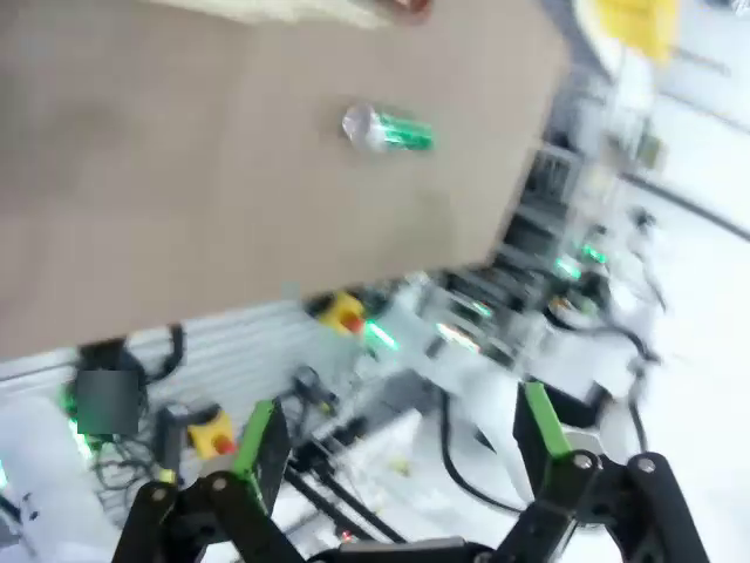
Q: narrower than 2 cm, the green can? (yes/no)
A: No
